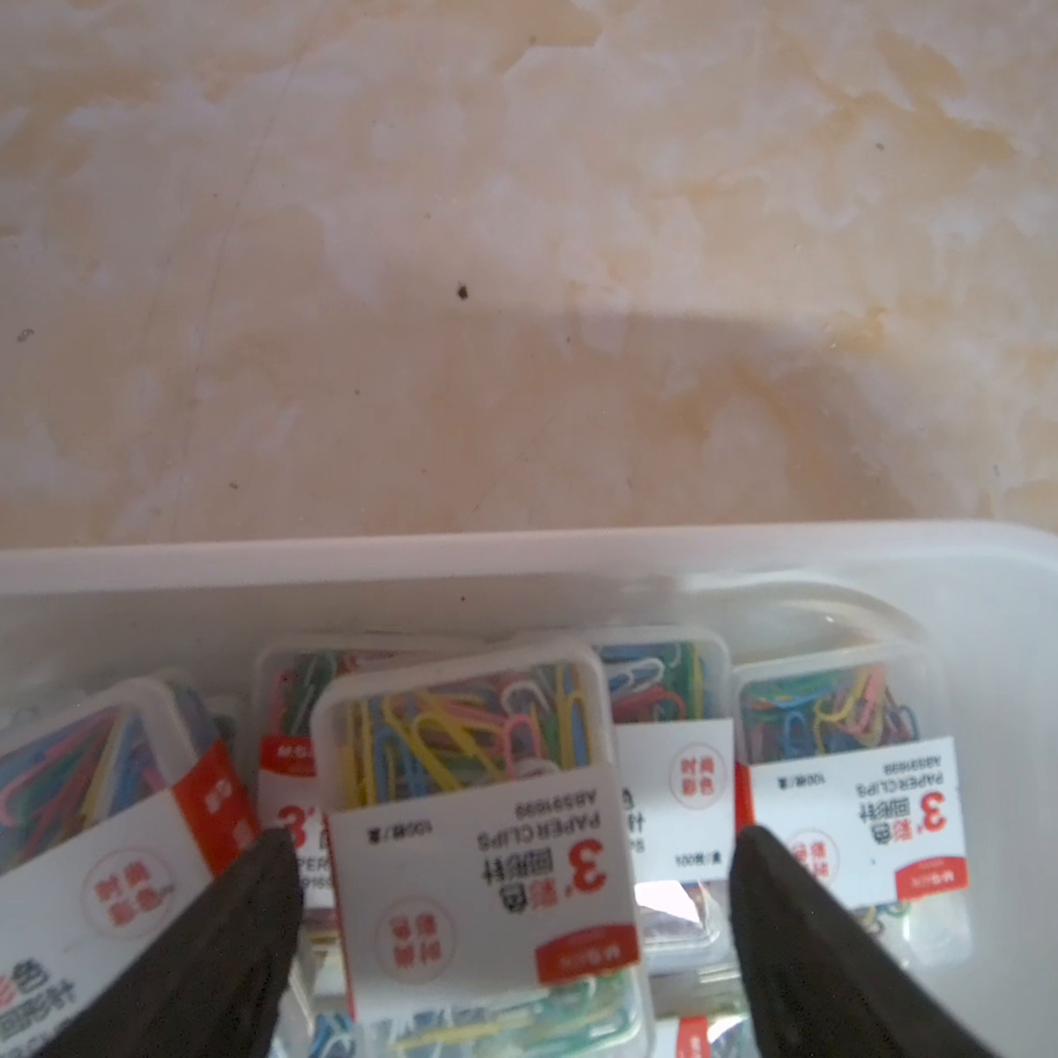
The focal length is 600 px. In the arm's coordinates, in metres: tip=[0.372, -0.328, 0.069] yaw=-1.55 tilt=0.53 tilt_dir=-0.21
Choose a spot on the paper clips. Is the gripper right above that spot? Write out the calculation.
Paper clips: pixel (472, 778)
Where the gripper would land: (508, 847)
Error right in the picture ~ -0.006 m
Error up in the picture ~ 0.010 m
Picture right, in the arm's axes = (cos(yaw), sin(yaw)) = (cos(-1.55), sin(-1.55)) = (0.021, -1.000)
Picture up, in the arm's axes = (-sin(yaw), cos(yaw)) = (1.000, 0.021)
Move = error right * picture right + error up * picture up = -0.006 * (0.021, -1.000) + 0.010 * (1.000, 0.021) = (0.010, 0.006) m
Goal = tip + move = (0.372, -0.328) + (0.010, 0.006) = (0.382, -0.322) m
Distance to move = sqrt(0.010**2 + 0.006**2) = 0.012 m
Lined up (within 0.02 m)? 0.012 < 0.02, so yes
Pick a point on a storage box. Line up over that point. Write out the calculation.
Storage box: pixel (1029, 587)
Where the gripper would land: (508, 847)
Error right in the picture ~ 0.091 m
Error up in the picture ~ 0.040 m
Picture right, in the arm's axes = (cos(yaw), sin(yaw)) = (cos(-1.55), sin(-1.55)) = (0.021, -1.000)
Picture up, in the arm's axes = (-sin(yaw), cos(yaw)) = (1.000, 0.021)
Move = error right * picture right + error up * picture up = 0.091 * (0.021, -1.000) + 0.040 * (1.000, 0.021) = (0.042, -0.090) m
Goal = tip + move = (0.372, -0.328) + (0.042, -0.090) = (0.414, -0.418) m
Distance to move = sqrt(0.042**2 + (-0.090)**2) = 0.099 m
Lined up already (within 0.02 m)? 0.099 >= 0.02, so no
